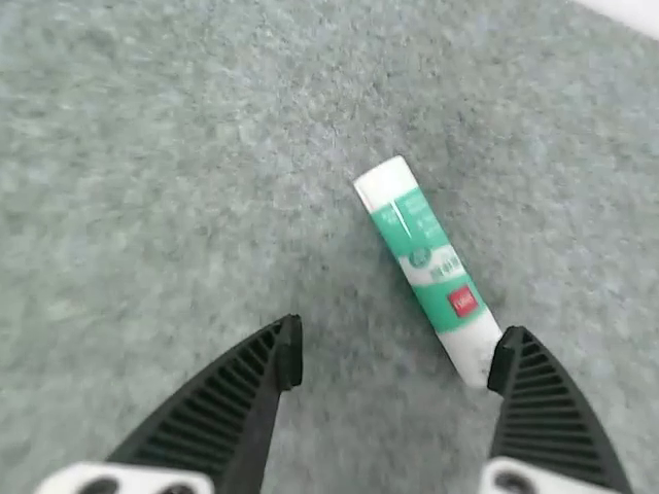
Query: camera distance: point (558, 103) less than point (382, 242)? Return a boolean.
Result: false
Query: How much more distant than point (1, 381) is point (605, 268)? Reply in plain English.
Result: Point (605, 268) is farther from the camera than point (1, 381) by 7.7 centimetres.
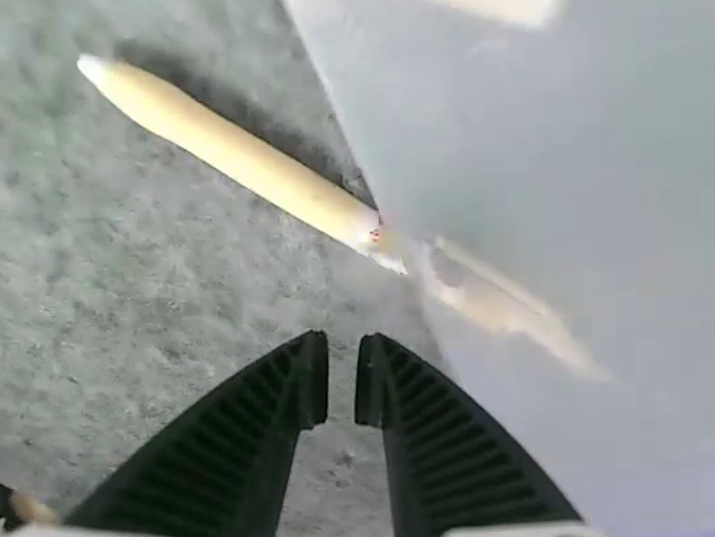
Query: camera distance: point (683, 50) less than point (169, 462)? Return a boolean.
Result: false
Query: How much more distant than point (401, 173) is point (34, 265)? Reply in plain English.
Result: Point (34, 265) is farther from the camera than point (401, 173) by 3.6 centimetres.
